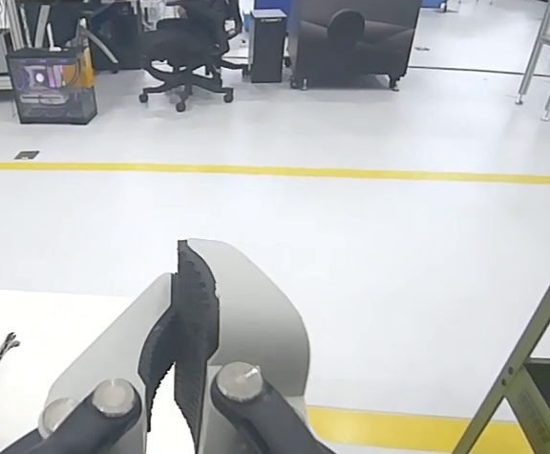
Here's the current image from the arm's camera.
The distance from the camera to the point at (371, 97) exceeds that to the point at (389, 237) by 159 cm.
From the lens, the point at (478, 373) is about 135 cm away.
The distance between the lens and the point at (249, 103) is 330 cm.
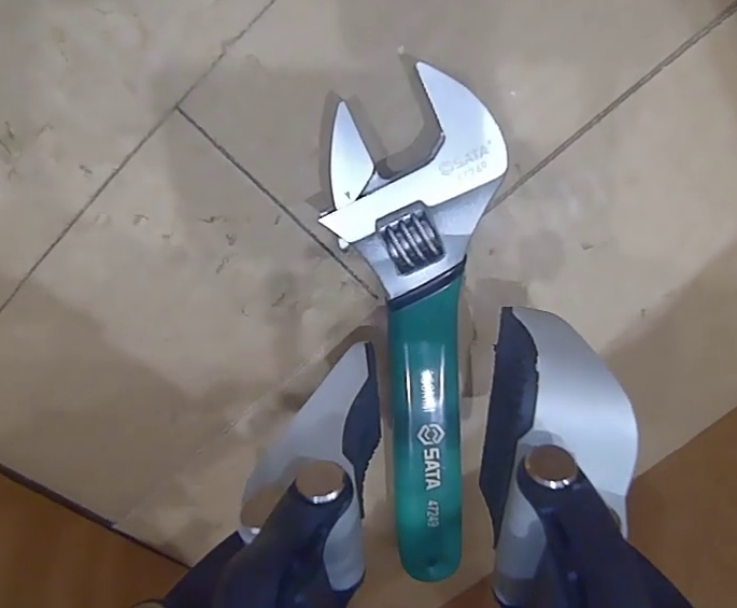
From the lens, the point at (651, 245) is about 13 cm away.
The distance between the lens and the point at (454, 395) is 13 cm.
